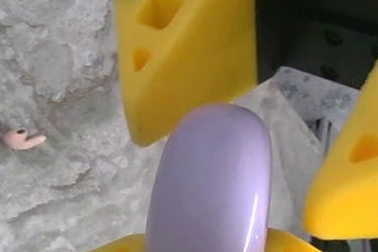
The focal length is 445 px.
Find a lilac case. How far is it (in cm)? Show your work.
Position in the image: (207, 231)
Edge pixels: (147, 223), (266, 239)
Apparent size = √((266 − 147)² + (239 − 223)²) = 120 px
Real size ≈ 1.9 cm
Depth = focal length × real size / apparent size = 445 × 1.9 / 120 = 7.0 cm
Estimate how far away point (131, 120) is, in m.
0.102
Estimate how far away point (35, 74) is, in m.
0.352
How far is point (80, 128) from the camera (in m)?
0.362
